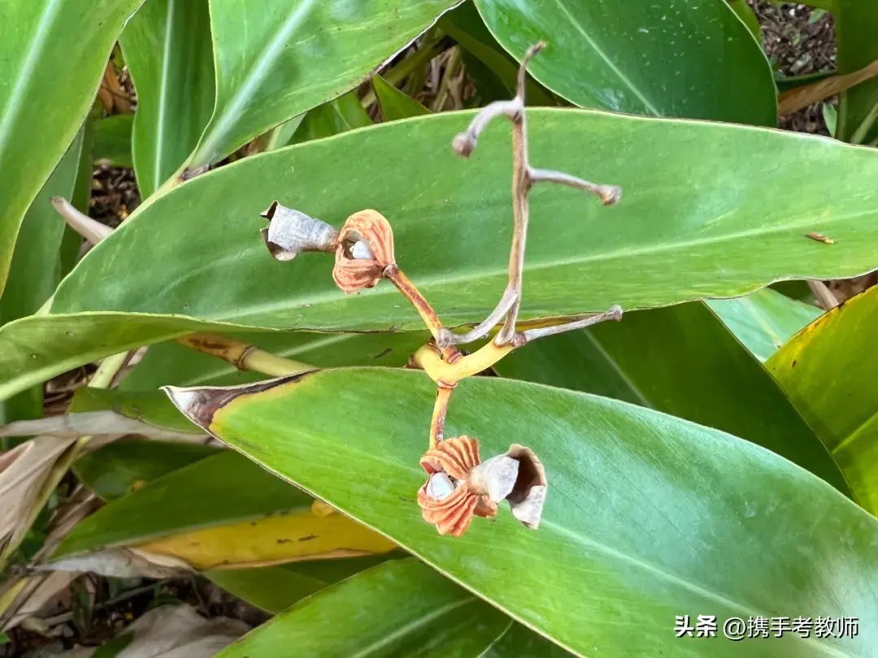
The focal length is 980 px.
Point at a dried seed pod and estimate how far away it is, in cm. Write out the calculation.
Position in the image: (480, 485)
Opposite edges: (420, 488), (547, 483)
Span in pixels = √((547 − 420)² + (488 − 483)²) = 127 px
True span ≈ 3.7 cm
Distance from the camera = focal length × true span / span in pixels = 980 × 3.7 / 127 = 28.6 cm
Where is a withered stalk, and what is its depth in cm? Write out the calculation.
Position in the image: (520, 215)
Opposite edges: (520, 344), (531, 46)
Span in pixels = √((531 − 520)² + (344 − 46)²) = 298 px
True span ≈ 8.0 cm
Distance from the camera = focal length × true span / span in pixels = 980 × 8.0 / 298 = 26.3 cm
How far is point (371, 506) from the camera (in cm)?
41.5
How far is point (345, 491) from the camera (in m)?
0.410
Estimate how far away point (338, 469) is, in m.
0.412
